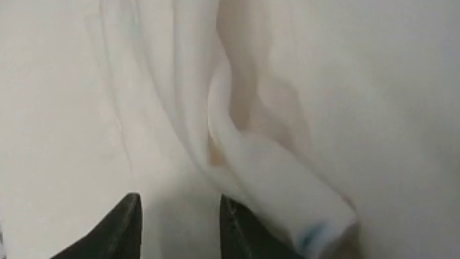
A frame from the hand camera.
Question: Which direction, left or right, aligns the end effector with the white cloth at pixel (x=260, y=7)?
Answer: Relative to the end effector, the white cloth falls on the right.

Question: depth from camera for the white cloth
Answer: The white cloth is at a depth of 0.150 m.

